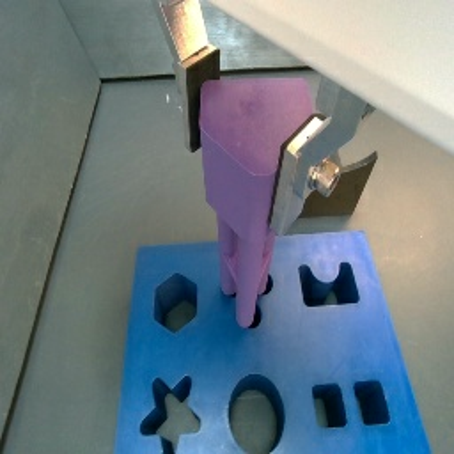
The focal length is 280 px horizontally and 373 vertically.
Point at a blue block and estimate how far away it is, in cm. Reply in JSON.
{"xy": [346, 355], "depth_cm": 22.6}
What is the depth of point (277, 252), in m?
0.268
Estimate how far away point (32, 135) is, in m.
0.338
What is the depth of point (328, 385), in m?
0.219
